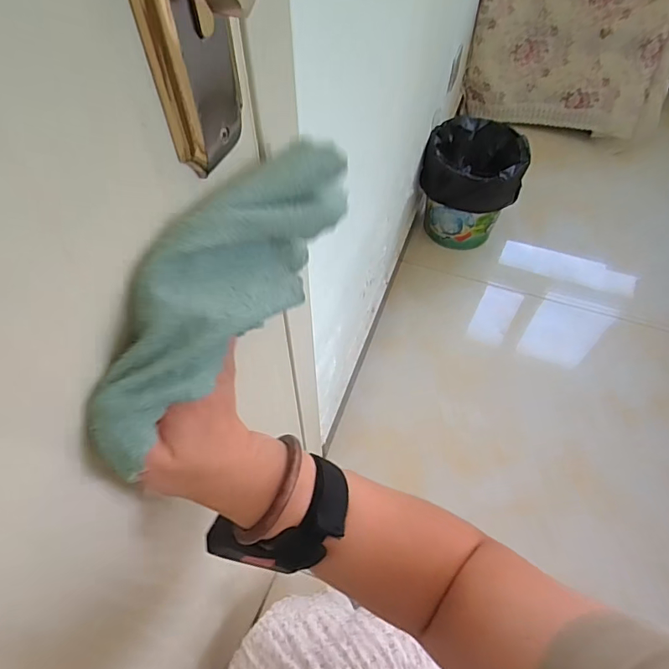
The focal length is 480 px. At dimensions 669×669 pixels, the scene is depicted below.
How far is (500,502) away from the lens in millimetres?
944

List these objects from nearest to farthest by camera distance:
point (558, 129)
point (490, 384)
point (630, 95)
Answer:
point (490, 384), point (630, 95), point (558, 129)

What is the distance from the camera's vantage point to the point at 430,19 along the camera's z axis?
1037mm

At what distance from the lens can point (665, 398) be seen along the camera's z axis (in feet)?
3.600

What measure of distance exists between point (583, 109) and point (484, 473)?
1.181 metres

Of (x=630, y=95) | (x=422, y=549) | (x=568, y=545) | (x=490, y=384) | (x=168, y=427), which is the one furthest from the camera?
(x=630, y=95)

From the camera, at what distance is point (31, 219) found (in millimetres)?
454

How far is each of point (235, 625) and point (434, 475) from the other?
0.459m

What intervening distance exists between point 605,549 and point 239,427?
34.68 inches

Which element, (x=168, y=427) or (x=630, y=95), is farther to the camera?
(x=630, y=95)

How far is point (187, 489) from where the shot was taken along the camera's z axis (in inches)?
10.38

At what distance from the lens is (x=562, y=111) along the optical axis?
1488 mm

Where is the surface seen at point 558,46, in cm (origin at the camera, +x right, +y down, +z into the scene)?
(64.2, -82.5, 136.2)

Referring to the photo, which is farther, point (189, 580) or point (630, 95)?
point (630, 95)

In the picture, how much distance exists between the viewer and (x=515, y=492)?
3.086 feet

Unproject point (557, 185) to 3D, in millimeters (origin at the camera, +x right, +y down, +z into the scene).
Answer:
(748, -500, 1597)

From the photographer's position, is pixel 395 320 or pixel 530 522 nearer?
pixel 530 522

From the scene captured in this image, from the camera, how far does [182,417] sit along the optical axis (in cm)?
25.4

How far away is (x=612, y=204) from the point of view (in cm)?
153.5

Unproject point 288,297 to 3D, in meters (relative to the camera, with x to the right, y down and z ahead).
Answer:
(-0.028, -0.023, 0.290)

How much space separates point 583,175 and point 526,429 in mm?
1028

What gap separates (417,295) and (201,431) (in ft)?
3.362

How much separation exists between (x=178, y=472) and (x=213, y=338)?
0.078 metres
